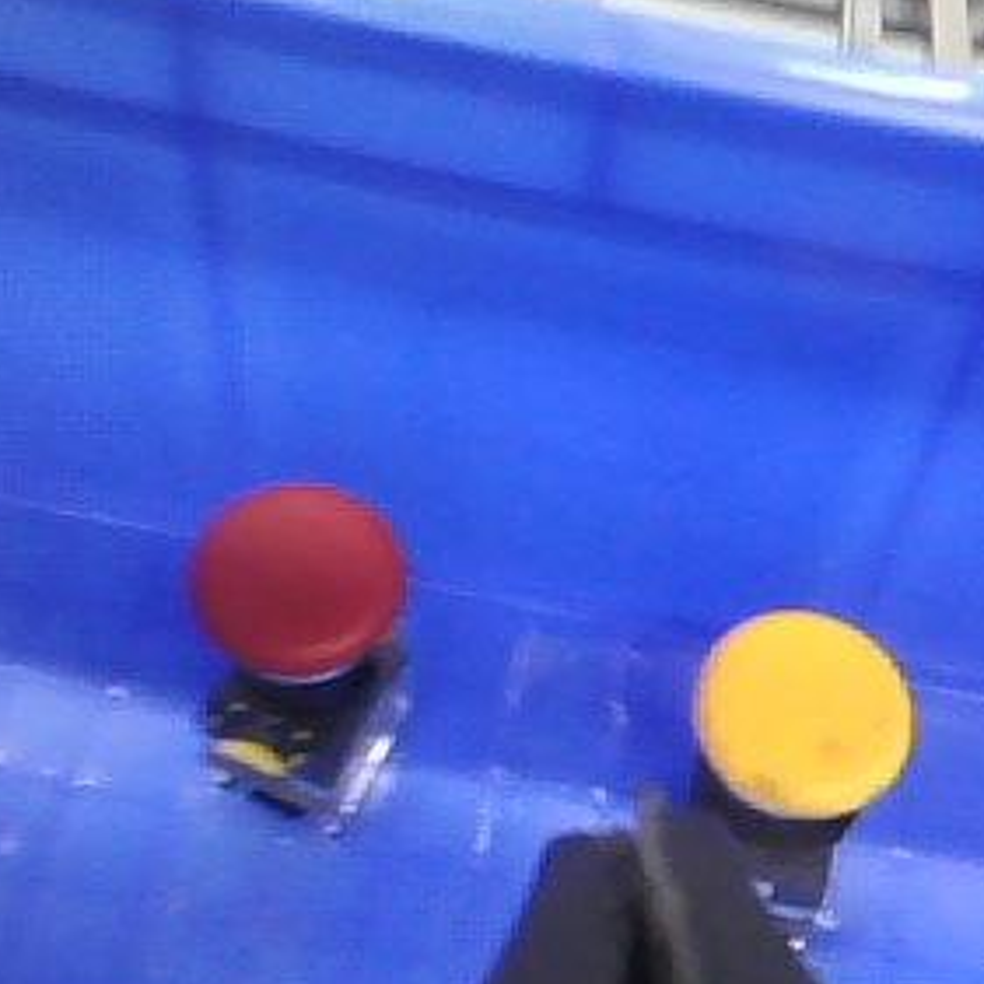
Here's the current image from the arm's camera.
Input: how wide is the red button @ <302, 565>, more than 2.7 inches? Format: JSON
Output: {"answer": false}
Input: So how far is the red button @ <302, 565> from the yellow button @ <800, 698> in inches? Format: JSON
Output: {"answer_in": 3.5}
Input: In this image, is the yellow button @ <800, 698> narrower than 0.72 inches? Format: JSON
Output: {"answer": false}
Input: From where this photo was taken, how far away is the red button @ <302, 565> in inches? Format: JSON
Output: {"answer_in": 11.7}
